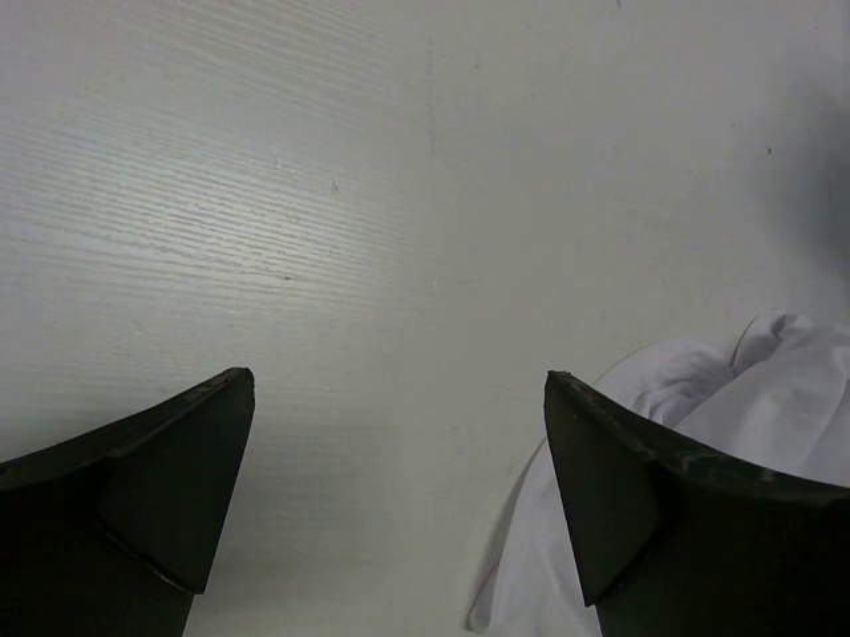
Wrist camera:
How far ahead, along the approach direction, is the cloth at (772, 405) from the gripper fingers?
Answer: ~3.2 in
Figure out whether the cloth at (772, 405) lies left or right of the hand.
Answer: right
